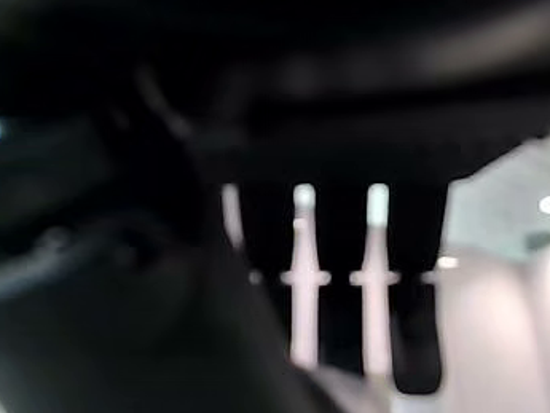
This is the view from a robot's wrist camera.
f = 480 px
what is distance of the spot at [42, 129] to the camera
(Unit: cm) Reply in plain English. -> In camera coordinates, the spot at [42, 129] has a depth of 5.9 centimeters.
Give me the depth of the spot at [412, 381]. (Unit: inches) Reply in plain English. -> Along the camera's viewing axis, the spot at [412, 381] is 4.9 inches out.
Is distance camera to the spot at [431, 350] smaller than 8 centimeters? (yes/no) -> no
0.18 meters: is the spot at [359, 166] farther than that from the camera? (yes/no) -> no
